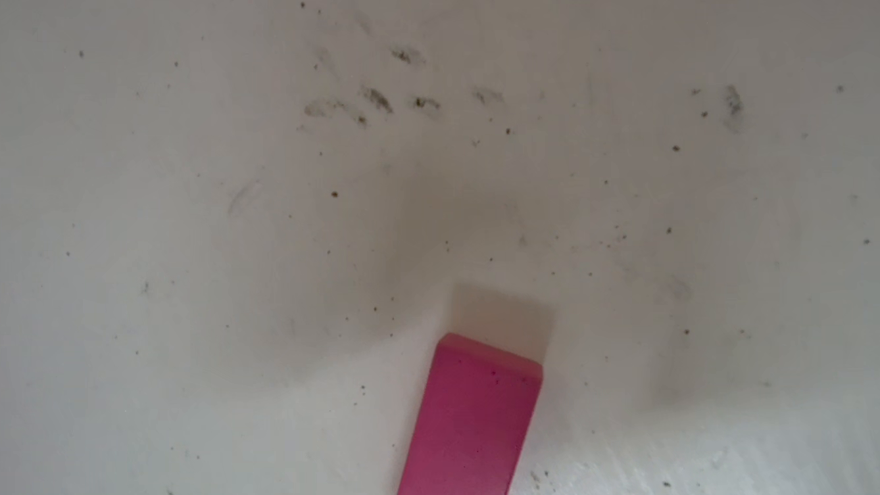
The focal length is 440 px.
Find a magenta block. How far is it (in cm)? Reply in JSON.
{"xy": [464, 461], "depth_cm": 12.0}
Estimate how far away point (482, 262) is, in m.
0.13
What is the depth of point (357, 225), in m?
0.13
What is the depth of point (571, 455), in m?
0.13
